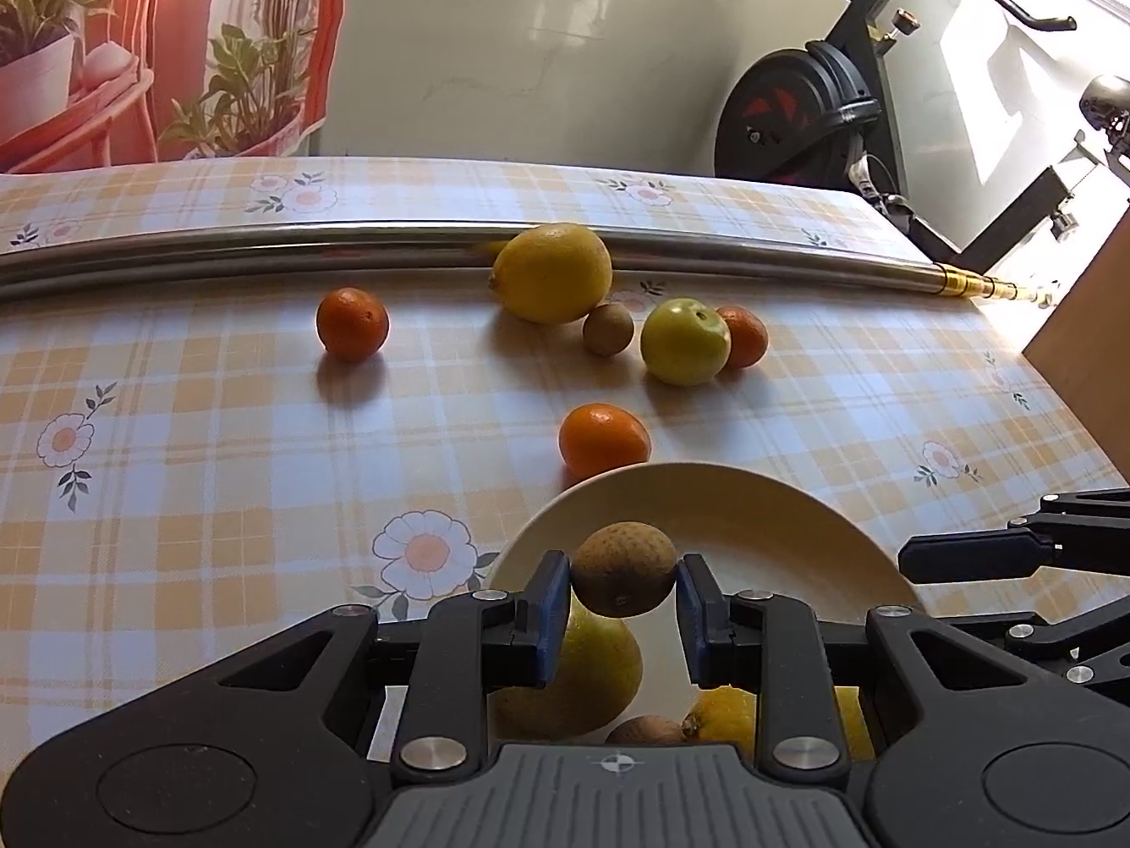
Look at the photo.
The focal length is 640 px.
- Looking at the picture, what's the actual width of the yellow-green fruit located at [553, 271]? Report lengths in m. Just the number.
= 0.063
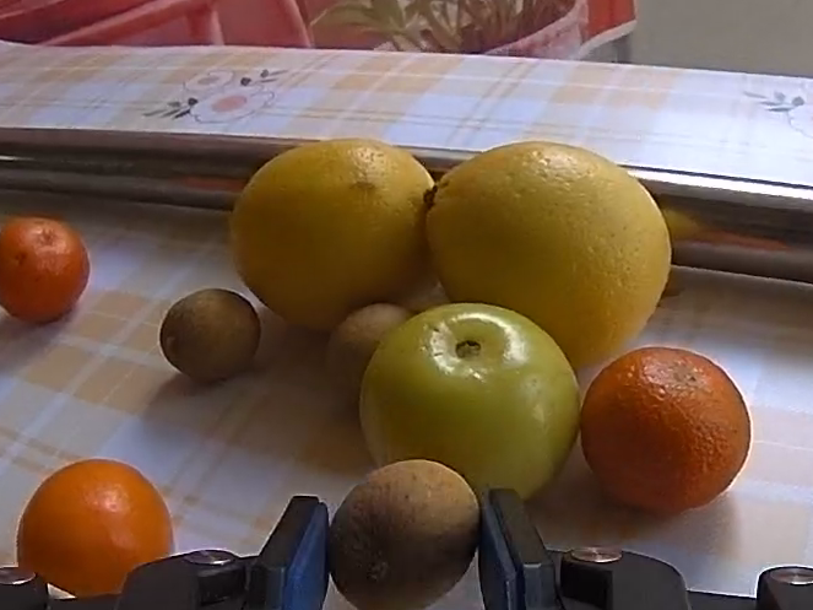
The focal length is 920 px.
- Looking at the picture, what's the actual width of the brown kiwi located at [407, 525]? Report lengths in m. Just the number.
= 0.025
